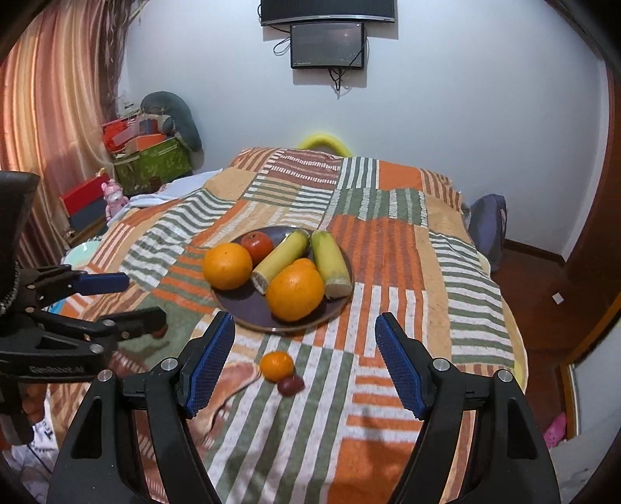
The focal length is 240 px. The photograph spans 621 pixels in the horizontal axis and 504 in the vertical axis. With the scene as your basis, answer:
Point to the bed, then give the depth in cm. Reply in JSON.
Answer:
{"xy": [457, 271], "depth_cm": 33.1}

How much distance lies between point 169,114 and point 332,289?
166.6 centimetres

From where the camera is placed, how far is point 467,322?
10.37 inches

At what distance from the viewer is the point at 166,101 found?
116.8cm

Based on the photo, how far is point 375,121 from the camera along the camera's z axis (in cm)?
113.9

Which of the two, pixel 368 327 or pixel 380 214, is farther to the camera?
pixel 380 214

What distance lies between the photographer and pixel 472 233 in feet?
3.66

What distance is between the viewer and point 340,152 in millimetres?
1292

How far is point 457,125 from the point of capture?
984 mm

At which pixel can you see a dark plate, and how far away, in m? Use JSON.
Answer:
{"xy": [252, 314], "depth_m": 0.280}

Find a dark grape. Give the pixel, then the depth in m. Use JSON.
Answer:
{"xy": [291, 385], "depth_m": 0.207}

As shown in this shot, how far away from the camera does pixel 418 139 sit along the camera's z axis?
1122mm

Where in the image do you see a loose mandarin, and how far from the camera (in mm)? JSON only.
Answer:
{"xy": [276, 365], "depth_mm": 211}

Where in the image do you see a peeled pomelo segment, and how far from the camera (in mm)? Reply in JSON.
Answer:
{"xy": [237, 378], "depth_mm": 210}

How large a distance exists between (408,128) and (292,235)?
3.867ft

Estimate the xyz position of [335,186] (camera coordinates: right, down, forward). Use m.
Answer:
(0.078, -0.177, 0.579)

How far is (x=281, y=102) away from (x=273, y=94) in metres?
0.07

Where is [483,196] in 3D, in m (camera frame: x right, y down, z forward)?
(1.134, -0.383, 1.169)

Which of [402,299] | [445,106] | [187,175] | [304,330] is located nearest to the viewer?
[304,330]

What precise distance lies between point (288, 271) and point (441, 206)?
428 millimetres

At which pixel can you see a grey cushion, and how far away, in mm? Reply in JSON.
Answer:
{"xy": [177, 119], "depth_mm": 1262}

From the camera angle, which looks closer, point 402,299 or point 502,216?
point 402,299

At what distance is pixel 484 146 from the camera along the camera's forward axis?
3.239 feet
